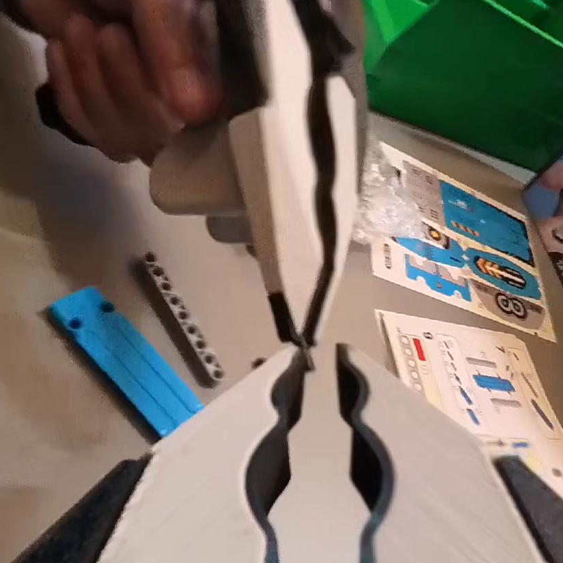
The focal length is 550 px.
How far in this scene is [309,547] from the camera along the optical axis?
224mm

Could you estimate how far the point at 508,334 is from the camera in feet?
1.255

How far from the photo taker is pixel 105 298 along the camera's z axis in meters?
0.249

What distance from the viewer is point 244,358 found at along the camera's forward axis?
0.271 meters

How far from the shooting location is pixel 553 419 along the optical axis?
33.8 centimetres

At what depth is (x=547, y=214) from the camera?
477 mm

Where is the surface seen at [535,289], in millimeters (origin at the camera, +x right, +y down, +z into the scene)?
(203, 12, 431)

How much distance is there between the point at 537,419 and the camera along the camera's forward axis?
33.0 cm

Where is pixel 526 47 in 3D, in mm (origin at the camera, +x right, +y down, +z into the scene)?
(173, -152, 417)

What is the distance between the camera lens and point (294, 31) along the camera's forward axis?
0.626ft

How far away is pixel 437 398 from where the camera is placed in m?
0.303
